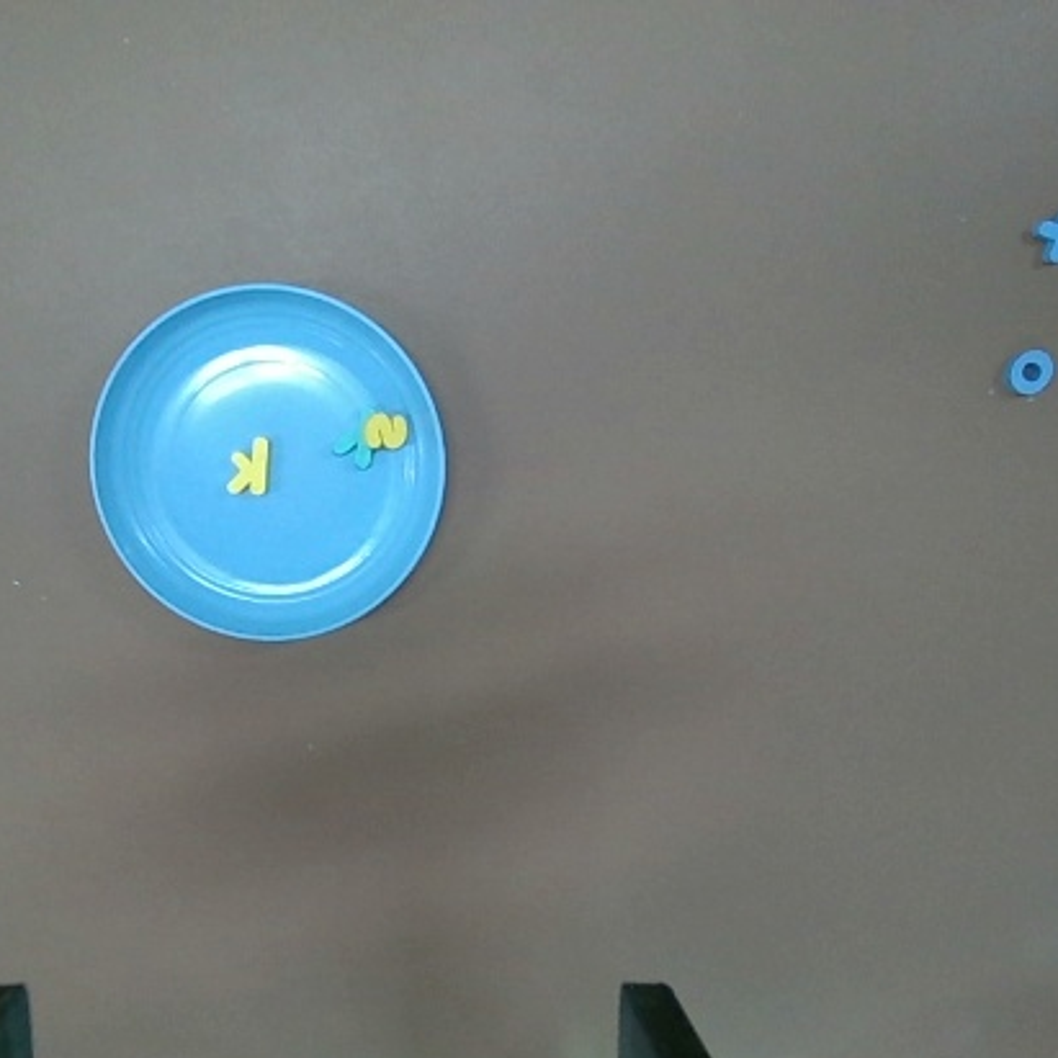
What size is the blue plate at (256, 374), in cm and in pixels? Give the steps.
True size ≈ 19.8 cm
Opposite edges: (91, 463), (444, 463)
Size in pixels = 444 − 91 = 353 px
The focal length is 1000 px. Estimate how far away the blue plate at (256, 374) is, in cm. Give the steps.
Depth = focal length × true size / size in pixels = 1000 × 19.8 / 353 = 56.1 cm
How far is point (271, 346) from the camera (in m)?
0.560
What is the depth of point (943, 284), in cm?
56.5
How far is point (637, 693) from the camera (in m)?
0.619
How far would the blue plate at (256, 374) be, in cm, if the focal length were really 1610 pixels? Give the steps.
Depth = focal length × true size / size in pixels = 1610 × 19.8 / 353 = 90.3 cm
